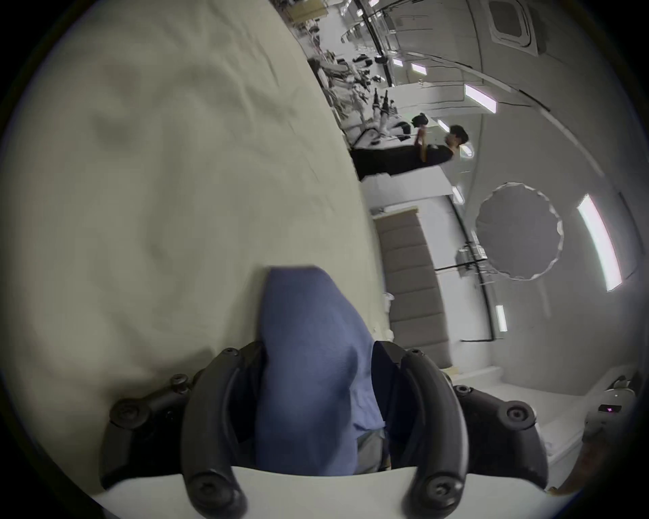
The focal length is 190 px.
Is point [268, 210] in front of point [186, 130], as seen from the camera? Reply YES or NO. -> NO
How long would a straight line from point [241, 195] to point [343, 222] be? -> 27.5 cm
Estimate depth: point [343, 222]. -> It's roughly 35.8 cm from the lens.
